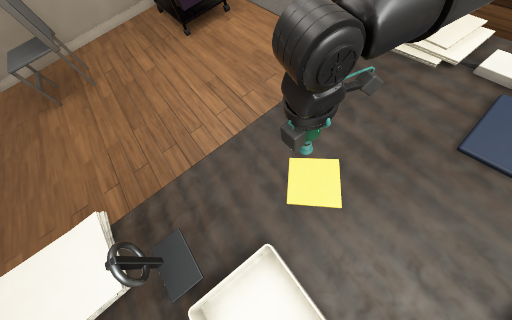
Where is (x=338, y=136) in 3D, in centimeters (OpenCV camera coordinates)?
(21.6, -6.1, 51.9)

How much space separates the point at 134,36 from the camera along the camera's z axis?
2.530 m

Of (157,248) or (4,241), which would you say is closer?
(157,248)

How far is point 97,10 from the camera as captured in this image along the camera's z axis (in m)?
2.555

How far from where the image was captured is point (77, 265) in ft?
1.519

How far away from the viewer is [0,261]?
4.609ft

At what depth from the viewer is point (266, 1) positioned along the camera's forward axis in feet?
7.493

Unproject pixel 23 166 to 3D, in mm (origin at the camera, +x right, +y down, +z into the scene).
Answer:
(-2120, 59, 1810)

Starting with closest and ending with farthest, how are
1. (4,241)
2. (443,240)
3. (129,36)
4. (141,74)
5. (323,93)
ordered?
(323,93) → (443,240) → (4,241) → (141,74) → (129,36)

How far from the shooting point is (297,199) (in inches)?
18.06

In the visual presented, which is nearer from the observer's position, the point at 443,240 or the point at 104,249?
the point at 443,240

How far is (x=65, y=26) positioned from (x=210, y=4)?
1884mm

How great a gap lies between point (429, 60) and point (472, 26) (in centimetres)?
15.9

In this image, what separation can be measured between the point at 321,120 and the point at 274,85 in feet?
5.130

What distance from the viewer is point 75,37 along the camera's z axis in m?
2.599

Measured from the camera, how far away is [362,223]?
41.7 cm

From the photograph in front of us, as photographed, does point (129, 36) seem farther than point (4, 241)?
Yes

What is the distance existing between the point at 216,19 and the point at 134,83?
1.207 m

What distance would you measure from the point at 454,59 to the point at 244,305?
0.795 m

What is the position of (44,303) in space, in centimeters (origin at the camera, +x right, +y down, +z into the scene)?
(-46.6, 31.6, 43.7)

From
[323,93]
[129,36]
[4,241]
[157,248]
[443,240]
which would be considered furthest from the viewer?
[129,36]

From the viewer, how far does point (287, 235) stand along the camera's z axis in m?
0.433

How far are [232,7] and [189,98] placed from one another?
4.759 ft
